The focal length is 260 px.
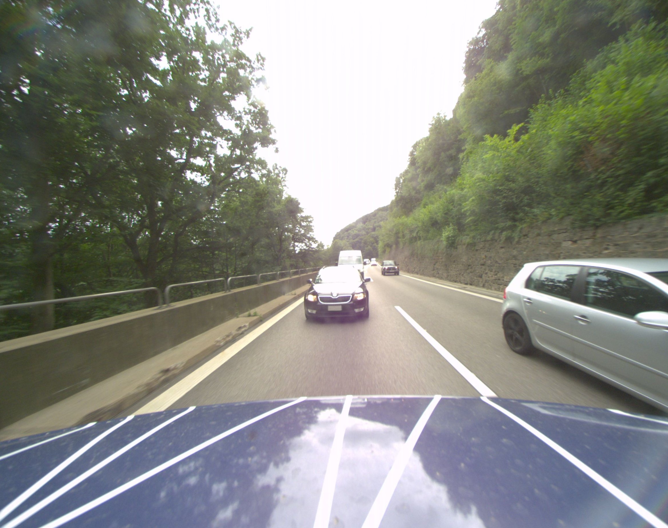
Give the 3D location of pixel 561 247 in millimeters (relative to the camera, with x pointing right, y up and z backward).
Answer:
(7080, 520, -7677)

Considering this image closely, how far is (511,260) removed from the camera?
1004cm

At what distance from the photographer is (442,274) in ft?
58.9

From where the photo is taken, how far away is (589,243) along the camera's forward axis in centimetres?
672

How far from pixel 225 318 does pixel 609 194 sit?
1061 cm

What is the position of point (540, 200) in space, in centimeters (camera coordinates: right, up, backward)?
(755, 230, -908)

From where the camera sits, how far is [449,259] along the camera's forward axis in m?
17.0

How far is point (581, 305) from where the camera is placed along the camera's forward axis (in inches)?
164

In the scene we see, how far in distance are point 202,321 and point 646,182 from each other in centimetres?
1031

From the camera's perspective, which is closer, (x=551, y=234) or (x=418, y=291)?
(x=551, y=234)

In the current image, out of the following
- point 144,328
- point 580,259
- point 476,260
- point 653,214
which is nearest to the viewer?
point 144,328

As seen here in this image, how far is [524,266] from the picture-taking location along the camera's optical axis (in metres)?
9.14

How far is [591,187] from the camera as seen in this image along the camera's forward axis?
687 cm

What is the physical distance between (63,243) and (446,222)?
65.2ft

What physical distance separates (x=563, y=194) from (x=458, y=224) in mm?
9337

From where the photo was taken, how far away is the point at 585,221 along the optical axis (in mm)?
6832

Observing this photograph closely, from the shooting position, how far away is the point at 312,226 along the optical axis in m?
57.4

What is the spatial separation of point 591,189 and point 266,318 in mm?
9990

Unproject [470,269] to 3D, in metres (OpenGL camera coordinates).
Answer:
(7.37, -0.32, -13.61)

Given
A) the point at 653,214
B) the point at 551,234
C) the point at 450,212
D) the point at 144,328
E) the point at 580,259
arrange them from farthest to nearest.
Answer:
the point at 450,212 > the point at 551,234 > the point at 580,259 > the point at 653,214 > the point at 144,328

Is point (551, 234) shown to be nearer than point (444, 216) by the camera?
Yes

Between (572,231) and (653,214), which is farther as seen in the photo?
(572,231)

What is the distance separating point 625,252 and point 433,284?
1101 cm
